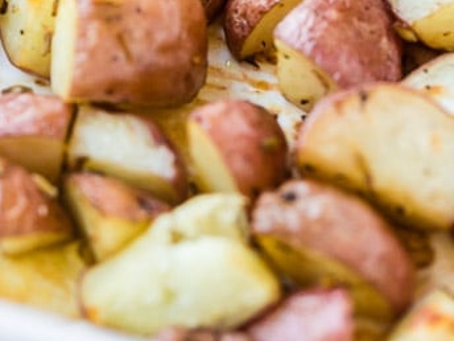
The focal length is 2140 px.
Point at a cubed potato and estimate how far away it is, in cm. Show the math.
Position in the image: (181, 274)
Opposite edges: (81, 298), (260, 258)
Size in the image = √((260 - 81)² + (298 - 258)²) = 183 px
Real size ≈ 3.7 cm
Distance from the camera = focal length · real size / size in the image = 2140 · 3.7 / 183 = 43.3 cm
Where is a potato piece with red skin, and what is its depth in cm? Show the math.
Position in the image: (334, 246)
Opposite edges: (258, 198), (412, 294)
Size in the image = √((412 - 258)² + (294 - 198)²) = 181 px
Real size ≈ 3.7 cm
Distance from the camera = focal length · real size / size in the image = 2140 · 3.7 / 181 = 43.7 cm
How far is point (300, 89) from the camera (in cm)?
47.7
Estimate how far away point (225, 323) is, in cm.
42.8
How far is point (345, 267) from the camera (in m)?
0.433
